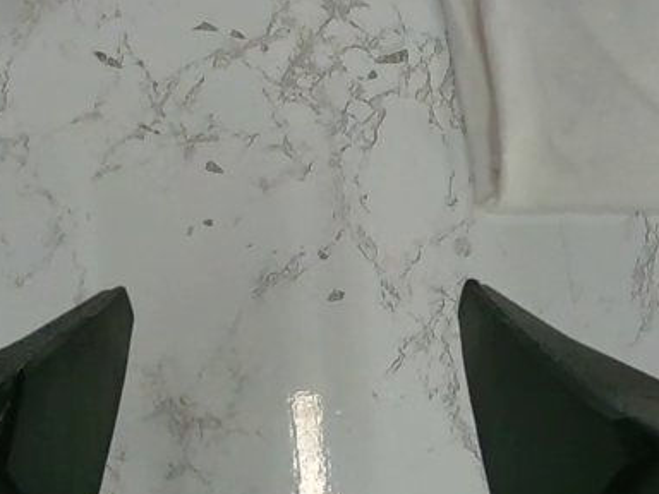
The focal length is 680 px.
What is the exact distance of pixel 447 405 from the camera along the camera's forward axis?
1.345 ft

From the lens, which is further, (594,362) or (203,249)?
(203,249)

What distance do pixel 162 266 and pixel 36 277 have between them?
0.07 m

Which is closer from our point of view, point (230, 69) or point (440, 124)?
point (230, 69)

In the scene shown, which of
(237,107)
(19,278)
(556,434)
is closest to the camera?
(556,434)

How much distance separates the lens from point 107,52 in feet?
1.26

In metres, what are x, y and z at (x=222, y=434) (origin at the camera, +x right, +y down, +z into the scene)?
(-0.058, 0.101, 0.363)

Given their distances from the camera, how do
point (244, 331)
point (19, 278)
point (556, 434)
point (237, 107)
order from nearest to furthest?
point (556, 434)
point (19, 278)
point (244, 331)
point (237, 107)

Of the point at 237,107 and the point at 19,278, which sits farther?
the point at 237,107

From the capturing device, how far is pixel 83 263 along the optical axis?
357 mm

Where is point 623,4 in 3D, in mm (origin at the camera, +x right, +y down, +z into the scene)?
(206, -171, 471)

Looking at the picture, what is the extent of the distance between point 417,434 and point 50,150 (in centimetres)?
26.6

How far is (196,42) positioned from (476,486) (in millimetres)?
316

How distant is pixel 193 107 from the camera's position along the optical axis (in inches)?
15.57

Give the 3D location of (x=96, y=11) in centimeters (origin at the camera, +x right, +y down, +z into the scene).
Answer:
(-13.9, -14.1, 38.8)

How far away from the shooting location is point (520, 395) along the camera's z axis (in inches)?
4.35

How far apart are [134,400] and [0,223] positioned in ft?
0.39

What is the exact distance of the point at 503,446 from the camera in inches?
4.77

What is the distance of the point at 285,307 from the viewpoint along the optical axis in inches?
15.33

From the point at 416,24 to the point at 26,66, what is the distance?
0.835ft

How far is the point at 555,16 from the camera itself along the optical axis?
1.501 feet

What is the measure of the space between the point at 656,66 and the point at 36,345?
1.586 ft

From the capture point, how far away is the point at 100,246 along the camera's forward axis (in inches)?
14.25
